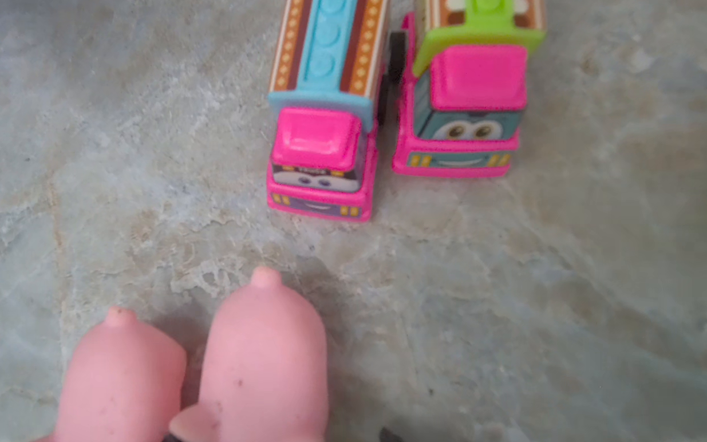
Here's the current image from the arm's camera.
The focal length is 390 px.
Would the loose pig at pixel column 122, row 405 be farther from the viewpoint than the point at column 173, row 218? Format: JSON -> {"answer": false}
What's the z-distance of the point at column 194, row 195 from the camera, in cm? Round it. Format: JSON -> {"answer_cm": 12}
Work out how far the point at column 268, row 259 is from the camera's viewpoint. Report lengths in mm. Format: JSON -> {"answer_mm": 112}
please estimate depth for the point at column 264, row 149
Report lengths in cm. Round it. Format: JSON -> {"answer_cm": 12}
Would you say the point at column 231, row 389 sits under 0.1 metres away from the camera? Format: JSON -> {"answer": true}
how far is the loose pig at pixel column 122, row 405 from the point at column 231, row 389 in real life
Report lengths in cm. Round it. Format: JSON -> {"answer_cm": 3}
